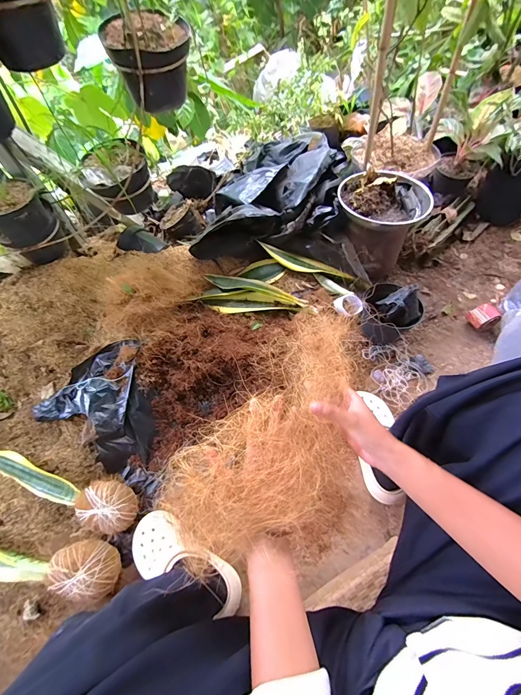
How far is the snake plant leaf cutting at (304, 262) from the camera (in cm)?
95.6
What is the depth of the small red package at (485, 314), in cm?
88.2
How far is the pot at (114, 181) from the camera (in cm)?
83.8
